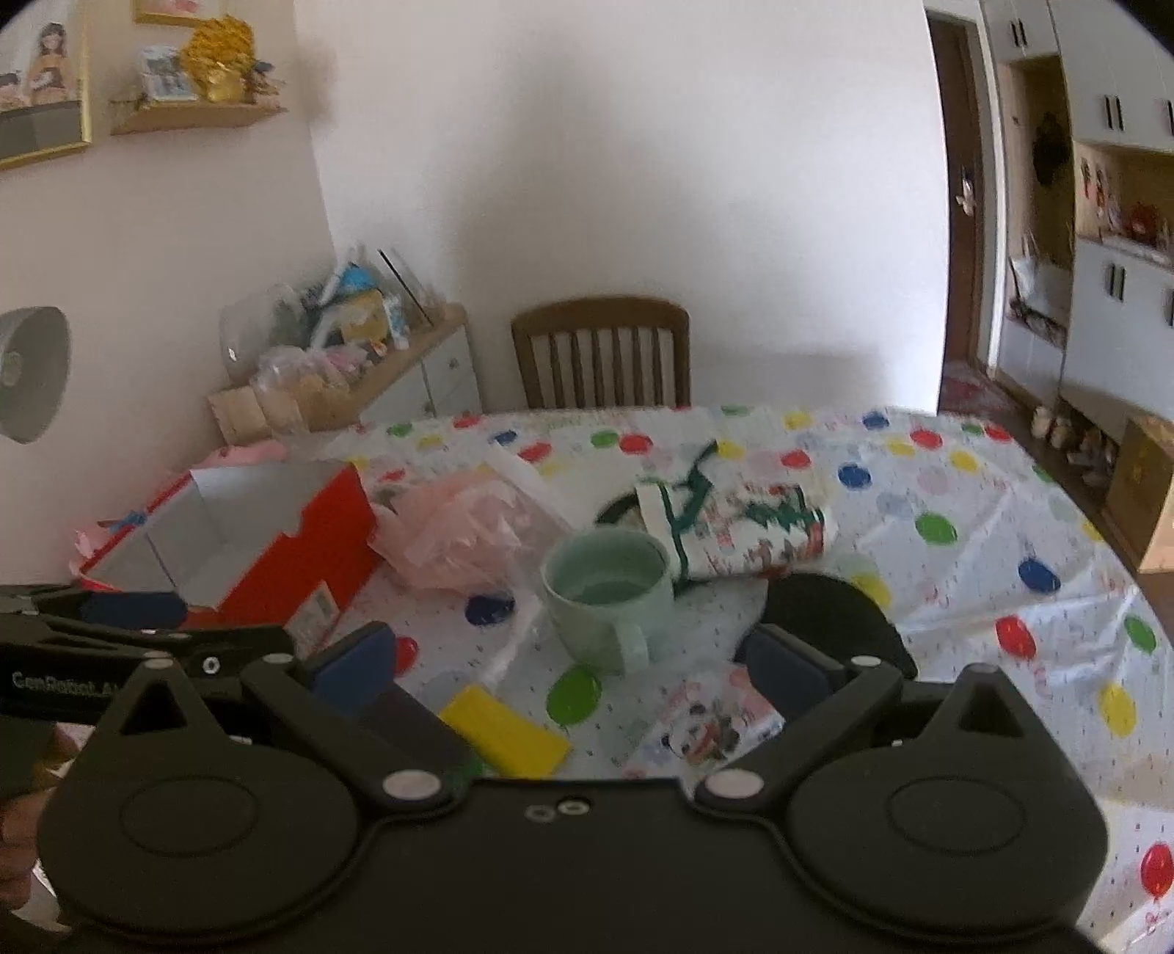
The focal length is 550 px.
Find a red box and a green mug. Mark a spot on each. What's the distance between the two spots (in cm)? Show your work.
Red box: pixel (312, 525), depth ≈ 41.4 cm
Green mug: pixel (609, 577), depth ≈ 39.1 cm
Offset in the image plane ≈ 24.4 cm
Depth offset = 41.4 − 39.1 = 2.3 cm
Straight-line distance = √(offset in the image plane² + depth offset²) = √(24.4² + 2.3²) = 24.5 cm
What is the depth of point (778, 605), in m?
0.357
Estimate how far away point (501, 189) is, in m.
1.153
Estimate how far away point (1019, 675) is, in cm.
27.8
